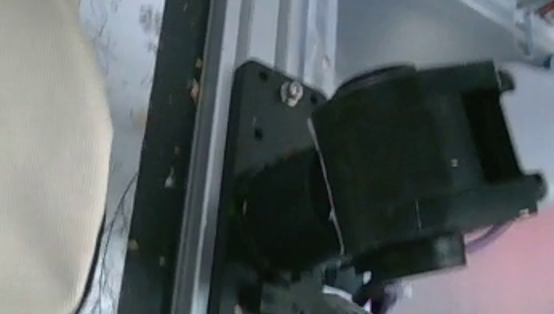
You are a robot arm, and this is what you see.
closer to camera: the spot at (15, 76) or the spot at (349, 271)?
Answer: spot at (15, 76)
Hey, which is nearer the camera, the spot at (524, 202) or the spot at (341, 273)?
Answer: spot at (524, 202)
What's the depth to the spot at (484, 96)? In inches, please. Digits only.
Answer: 12.2
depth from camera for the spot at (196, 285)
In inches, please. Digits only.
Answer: 14.3
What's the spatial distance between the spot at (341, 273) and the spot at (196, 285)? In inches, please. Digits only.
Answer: 3.6
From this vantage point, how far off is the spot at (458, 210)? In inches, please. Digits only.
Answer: 11.3
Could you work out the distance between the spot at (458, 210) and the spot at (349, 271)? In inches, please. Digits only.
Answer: 5.5
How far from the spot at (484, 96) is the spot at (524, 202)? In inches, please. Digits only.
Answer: 1.8
